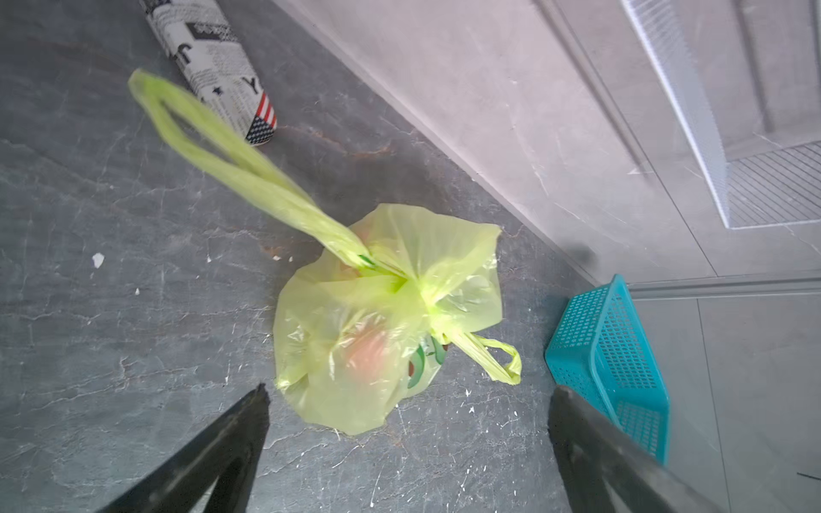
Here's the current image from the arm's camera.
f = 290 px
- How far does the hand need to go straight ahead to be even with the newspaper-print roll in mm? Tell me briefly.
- Approximately 245mm.
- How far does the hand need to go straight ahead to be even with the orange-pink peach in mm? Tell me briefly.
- Approximately 100mm.
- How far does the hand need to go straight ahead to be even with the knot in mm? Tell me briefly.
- Approximately 140mm.
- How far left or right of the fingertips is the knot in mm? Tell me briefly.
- It's 3mm right.
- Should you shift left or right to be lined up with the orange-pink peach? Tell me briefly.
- Pretty sure it's left.
